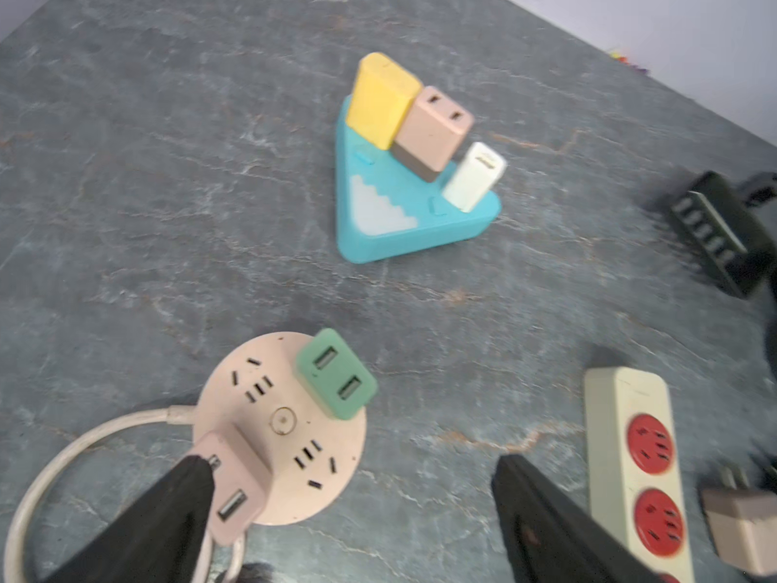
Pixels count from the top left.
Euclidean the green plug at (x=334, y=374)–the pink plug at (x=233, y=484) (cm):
6.2
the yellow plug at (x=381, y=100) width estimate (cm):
4.1
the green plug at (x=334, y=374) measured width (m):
0.039
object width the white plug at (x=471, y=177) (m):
0.027
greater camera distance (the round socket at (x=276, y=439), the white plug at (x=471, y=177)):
white plug
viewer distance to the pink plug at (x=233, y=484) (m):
0.143
